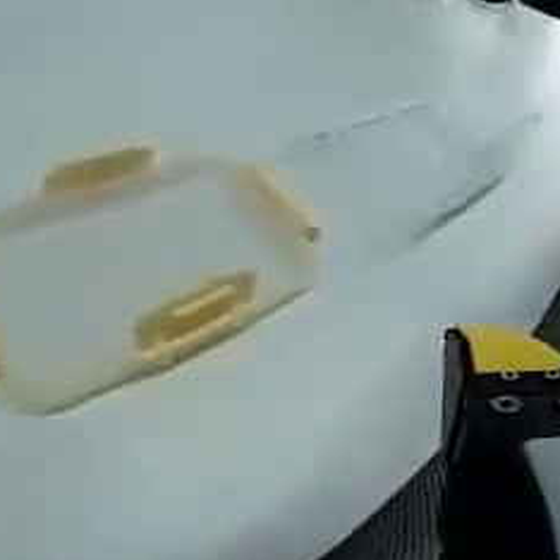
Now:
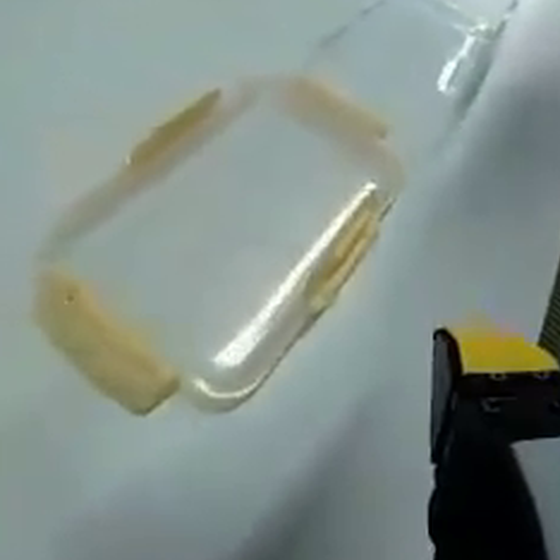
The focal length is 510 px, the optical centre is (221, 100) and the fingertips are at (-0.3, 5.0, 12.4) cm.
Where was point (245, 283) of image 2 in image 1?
[98, 319]
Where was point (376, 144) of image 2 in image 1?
[300, 242]
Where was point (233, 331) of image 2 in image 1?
[63, 352]
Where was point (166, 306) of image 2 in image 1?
[22, 312]
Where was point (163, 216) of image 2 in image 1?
[58, 244]
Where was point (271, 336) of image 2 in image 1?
[95, 369]
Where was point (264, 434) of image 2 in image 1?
[72, 451]
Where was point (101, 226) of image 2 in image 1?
[5, 235]
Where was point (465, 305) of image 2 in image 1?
[325, 405]
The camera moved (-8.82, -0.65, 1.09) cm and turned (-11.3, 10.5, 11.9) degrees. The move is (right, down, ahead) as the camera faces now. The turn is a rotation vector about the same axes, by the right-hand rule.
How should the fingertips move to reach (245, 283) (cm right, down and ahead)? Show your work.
In image 1: (98, 319)
Lens distortion: significant, but it mostly cancels in the depth
With the camera's turn undone = (98, 319) rotated by (11.3, -10.5, -11.9) degrees = (44, 246)
Parallax in x = 44 - 245 = -201 px
Pixels from centre = 44 - 221 = -177 px
Depth = (focal length × move right - pixels from centre × move ahead) / parallax = (510 × (-8.82) - (-177) × 1.09) / (-201) = (-4498.2 - (-192.93)) / (-201) = -4305.27 / (-201) = 21.4 cm
Right of the camera ≈ 1.0 cm
Down from the camera ≈ 8.1 cm
Offset = (right, down, depth) - fingertips = (1.0, 8.1, 21.4) - (-0.3, 5.0, 12.4) = (1.3, 3.1, 9.0) cm
Between the fingers? no
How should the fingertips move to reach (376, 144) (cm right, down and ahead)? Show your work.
In image 1: (300, 242)
Lens distortion: small
With the camera's turn undone = (300, 242) rotated by (11.3, -10.5, -11.9) degrees = (221, 128)
Parallax in x = 221 - 376 = -155 px
Pixels from centre = 221 - 221 = 0 px
Depth = (focal length × move right - pixels from centre × move ahead) / parallax = (510 × (-8.82) - 0 × 1.09) / (-155) = (-4498.2 - 0) / (-155) = -4498.2 / (-155) = 29.0 cm
Right of the camera ≈ 9.1 cm
Down from the camera ≈ 2.6 cm
Offset = (right, down, depth) - fingertips = (9.1, 2.6, 29.0) - (-0.3, 5.0, 12.4) = (9.4, -2.4, 16.6) cm
Between the fingers? no
